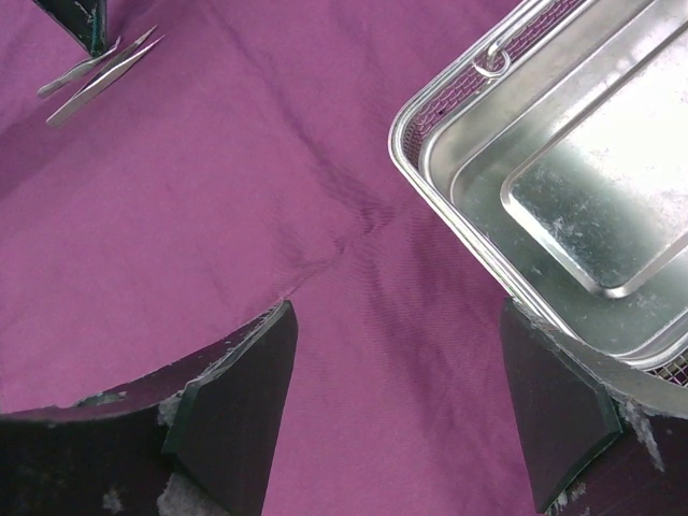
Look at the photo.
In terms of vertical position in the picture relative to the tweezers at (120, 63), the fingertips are further down.
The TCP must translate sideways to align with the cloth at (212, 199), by 138 millimetres to the left.
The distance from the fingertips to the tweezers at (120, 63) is 408 millimetres.
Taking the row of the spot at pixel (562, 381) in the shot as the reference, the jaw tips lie above it.
